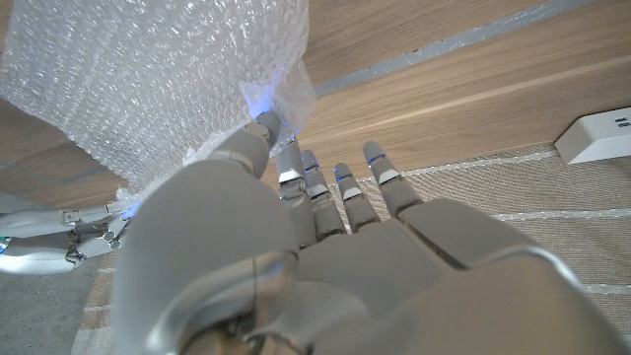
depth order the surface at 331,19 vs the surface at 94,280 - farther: surface at 94,280
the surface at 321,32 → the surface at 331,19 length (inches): 0.6
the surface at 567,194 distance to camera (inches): 15.2
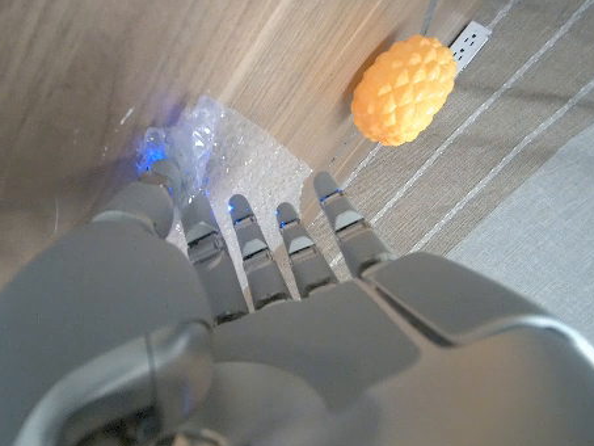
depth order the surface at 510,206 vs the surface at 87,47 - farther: surface at 510,206
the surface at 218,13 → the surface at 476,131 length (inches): 29.6
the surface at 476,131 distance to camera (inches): 29.2
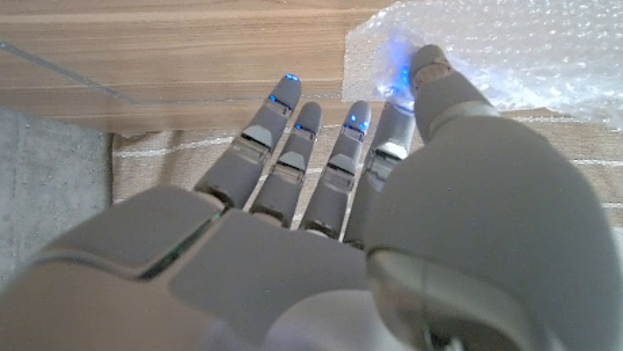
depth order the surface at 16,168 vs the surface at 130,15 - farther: surface at 16,168
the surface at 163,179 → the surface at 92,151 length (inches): 6.4
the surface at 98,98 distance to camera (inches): 20.2
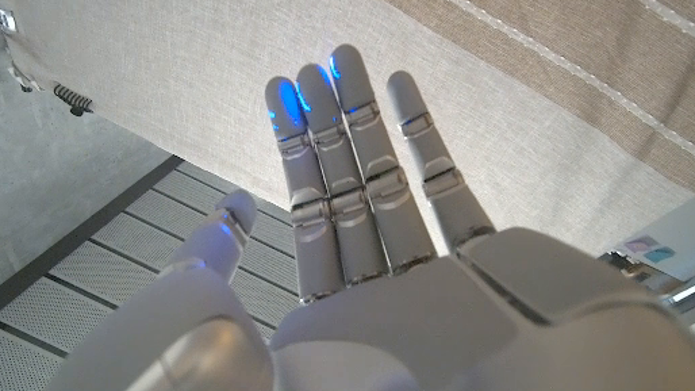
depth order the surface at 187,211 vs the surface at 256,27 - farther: surface at 187,211
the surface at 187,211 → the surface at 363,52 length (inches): 55.4
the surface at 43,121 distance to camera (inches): 39.8
